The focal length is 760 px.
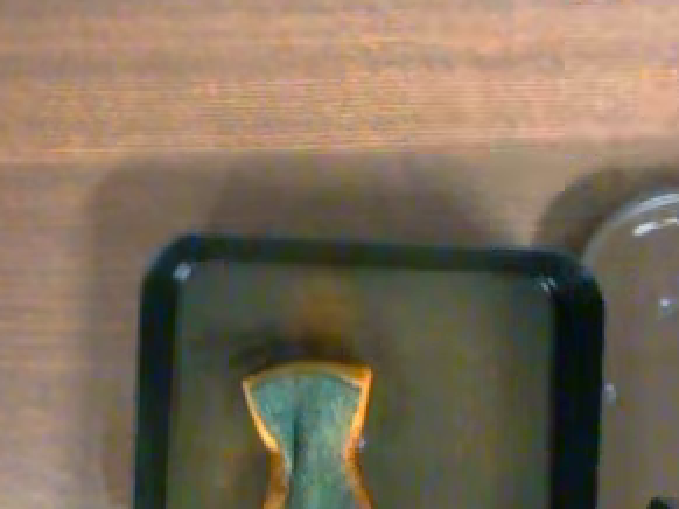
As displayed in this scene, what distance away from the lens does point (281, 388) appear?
321mm

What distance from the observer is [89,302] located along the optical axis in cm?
34.8

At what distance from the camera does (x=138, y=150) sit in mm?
355

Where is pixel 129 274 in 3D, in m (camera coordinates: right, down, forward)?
(-0.099, 0.009, 0.350)

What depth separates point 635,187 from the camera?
358mm

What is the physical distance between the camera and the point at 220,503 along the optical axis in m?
0.339

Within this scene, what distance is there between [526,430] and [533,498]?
0.030m

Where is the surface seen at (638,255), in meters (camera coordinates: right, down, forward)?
(0.133, 0.001, 0.354)

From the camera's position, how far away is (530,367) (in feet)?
1.142

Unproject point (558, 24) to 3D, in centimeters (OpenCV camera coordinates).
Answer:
(10.1, -10.6, 36.4)

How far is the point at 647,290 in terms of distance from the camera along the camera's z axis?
0.352 meters

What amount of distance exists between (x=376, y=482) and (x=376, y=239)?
0.110 m

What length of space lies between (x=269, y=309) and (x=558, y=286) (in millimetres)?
129

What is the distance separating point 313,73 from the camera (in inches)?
14.17

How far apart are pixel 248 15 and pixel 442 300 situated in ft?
0.532

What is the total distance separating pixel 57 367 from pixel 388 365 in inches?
6.09

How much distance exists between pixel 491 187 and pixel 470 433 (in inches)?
4.40

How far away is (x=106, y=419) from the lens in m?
0.343
